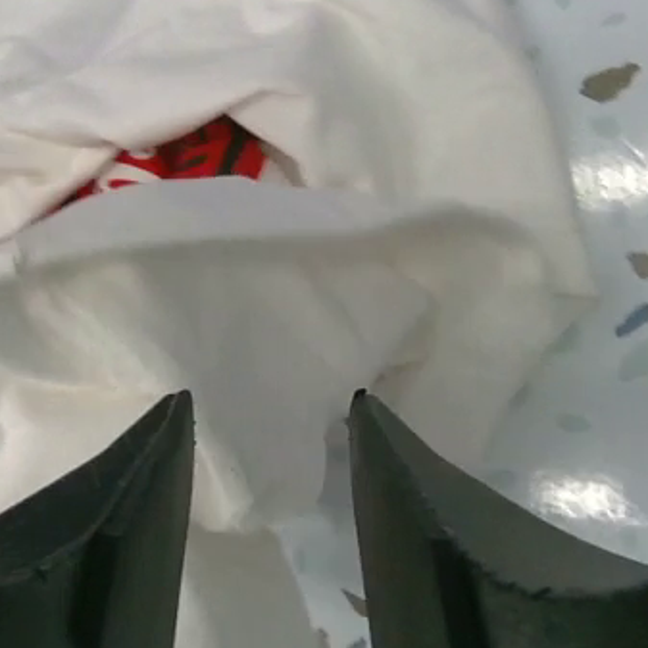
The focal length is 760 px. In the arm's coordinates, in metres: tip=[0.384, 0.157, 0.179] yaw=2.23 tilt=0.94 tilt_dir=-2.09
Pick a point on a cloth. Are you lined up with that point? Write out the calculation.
Cloth: at (400, 131)
Spot straight below the gripper: (456, 358)
Offset right in the image ≈ -0.021 m
Offset up in the image ≈ 0.085 m
Image right, in the arm's axes = (cos(yaw), sin(yaw)) = (cos(2.23), sin(2.23)) = (-0.612, 0.790)
Image up, in the arm's axes = (-sin(yaw), cos(yaw)) = (-0.790, -0.612)
Move = offset right × image right + offset up × image up = -0.021 × (-0.612, 0.790) + 0.085 × (-0.790, -0.612) = (-0.054, -0.069) m
Target = tip + move = (0.384, 0.157) + (-0.054, -0.069) = (0.330, 0.088) m
Length of the move = √((-0.054)² + (-0.069)²) = 0.088 m
Lined up (within 0.02 m)? 0.088 ≥ 0.02, so no
